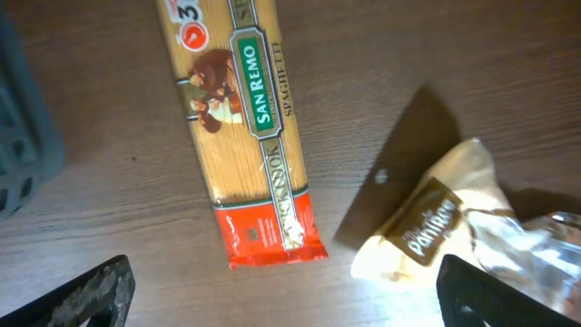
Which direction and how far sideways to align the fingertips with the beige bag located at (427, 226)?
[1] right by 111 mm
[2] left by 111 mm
[1]
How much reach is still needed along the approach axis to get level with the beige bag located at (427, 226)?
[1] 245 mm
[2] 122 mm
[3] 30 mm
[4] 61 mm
[2]
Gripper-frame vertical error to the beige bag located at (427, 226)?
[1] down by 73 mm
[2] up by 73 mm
[1]
